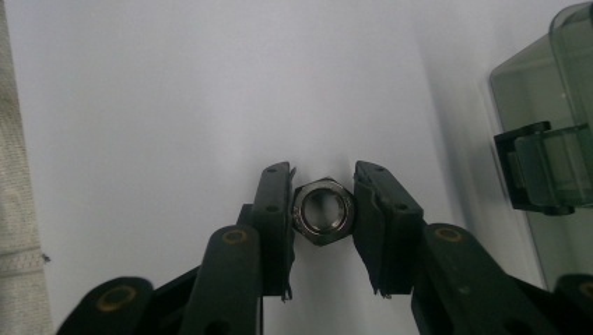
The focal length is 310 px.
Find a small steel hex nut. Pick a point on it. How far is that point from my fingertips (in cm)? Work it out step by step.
Where the fingertips would meet: at (320, 185), depth ≈ 11.2 cm
Small steel hex nut: at (323, 229), depth ≈ 9.4 cm
Forward = object depth - fingertip depth = 9.4 - 11.2 = -1.8 cm
Right of the fingertips ≈ 0.0 cm
Down from the fingertips ≈ 1.3 cm
Total distance = √(forward² + right² + down²) = √((-1.8)² + 0.0² + 1.3²) = 2.2 cm
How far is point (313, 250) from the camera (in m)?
0.11
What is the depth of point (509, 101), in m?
0.10
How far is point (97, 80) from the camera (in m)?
0.12
